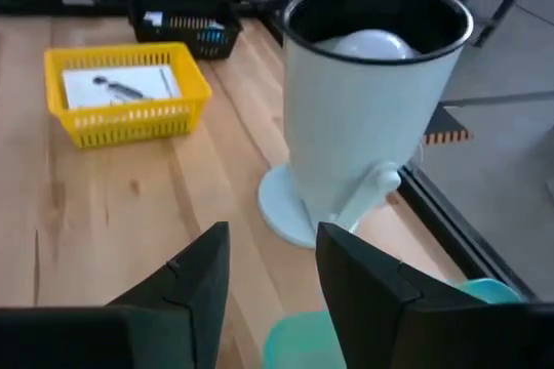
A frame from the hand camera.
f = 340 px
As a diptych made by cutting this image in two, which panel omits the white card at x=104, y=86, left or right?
right
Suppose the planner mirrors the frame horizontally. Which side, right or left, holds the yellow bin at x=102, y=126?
right
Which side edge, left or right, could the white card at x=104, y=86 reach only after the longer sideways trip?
right
